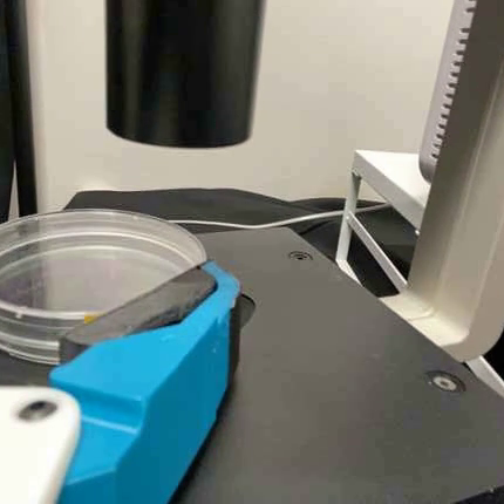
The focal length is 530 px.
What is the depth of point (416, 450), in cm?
13.8
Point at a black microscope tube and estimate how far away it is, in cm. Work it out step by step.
Location: (179, 47)
Endpoints: (107, 45), (259, 45)
Size in the image = 259 - 107 = 152 px
Physical size ~ 3.8 cm
Depth = focal length * physical size / size in the image = 530 * 3.8 / 152 = 13.2 cm
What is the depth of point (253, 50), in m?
0.13
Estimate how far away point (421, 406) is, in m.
0.15
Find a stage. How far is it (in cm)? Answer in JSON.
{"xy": [344, 375], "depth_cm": 16.3}
